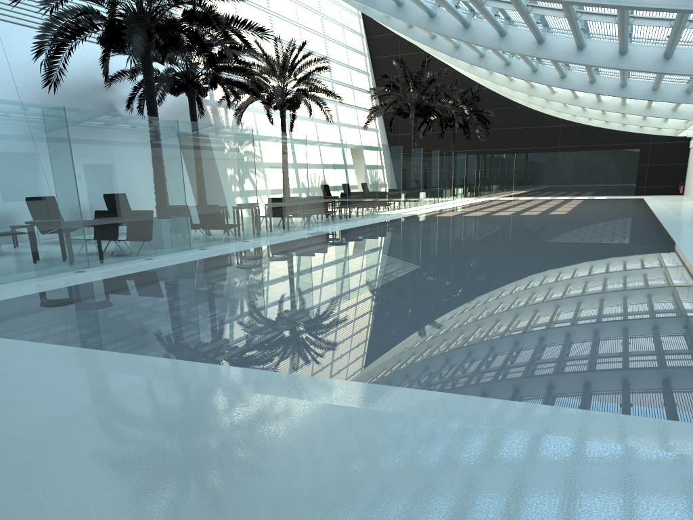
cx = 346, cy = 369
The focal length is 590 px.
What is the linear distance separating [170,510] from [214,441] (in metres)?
0.74

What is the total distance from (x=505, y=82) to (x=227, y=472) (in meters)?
27.4

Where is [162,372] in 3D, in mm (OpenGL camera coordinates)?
(-1470, -23, -4702)

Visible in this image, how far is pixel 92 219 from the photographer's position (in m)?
10.5

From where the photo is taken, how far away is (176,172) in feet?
40.4

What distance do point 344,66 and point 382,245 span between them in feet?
90.9

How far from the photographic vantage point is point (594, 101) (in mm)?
24653

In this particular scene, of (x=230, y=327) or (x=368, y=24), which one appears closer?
(x=230, y=327)

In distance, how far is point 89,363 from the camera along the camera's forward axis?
5.00m

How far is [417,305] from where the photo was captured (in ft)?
23.0

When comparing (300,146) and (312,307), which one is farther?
(300,146)

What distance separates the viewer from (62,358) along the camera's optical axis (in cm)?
516

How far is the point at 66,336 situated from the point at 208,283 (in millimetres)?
3163

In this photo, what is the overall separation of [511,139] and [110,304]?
36164mm

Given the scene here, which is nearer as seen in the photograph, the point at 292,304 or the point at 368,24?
the point at 292,304

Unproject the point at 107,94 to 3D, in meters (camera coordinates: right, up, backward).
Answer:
(-7.66, 8.84, -18.95)

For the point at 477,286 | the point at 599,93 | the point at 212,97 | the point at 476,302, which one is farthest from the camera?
the point at 212,97

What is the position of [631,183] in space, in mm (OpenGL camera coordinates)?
(16841, 10977, -34834)

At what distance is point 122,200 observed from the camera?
36.2 feet

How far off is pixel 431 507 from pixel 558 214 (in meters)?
21.4

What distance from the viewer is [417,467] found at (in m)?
3.01

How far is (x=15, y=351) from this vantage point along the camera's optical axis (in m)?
5.41

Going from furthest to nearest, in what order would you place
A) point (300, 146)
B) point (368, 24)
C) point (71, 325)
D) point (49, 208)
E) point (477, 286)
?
point (368, 24) → point (300, 146) → point (49, 208) → point (477, 286) → point (71, 325)
